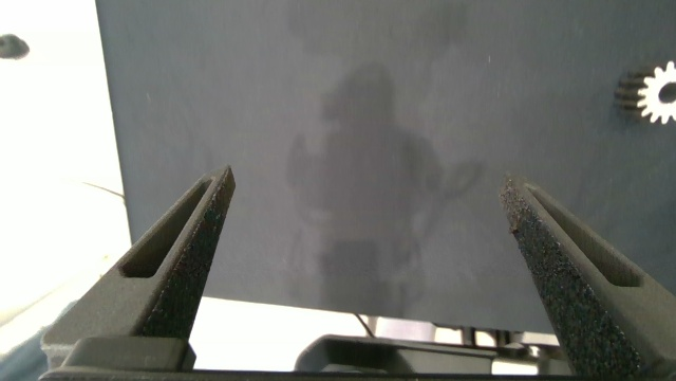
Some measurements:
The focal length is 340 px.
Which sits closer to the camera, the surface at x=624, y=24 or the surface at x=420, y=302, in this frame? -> surface at x=624, y=24
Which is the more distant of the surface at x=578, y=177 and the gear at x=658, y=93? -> surface at x=578, y=177
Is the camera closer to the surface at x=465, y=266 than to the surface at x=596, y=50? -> No
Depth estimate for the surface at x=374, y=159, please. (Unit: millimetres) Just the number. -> 302
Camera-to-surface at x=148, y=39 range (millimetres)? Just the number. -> 285
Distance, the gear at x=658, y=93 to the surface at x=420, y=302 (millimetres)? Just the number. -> 253
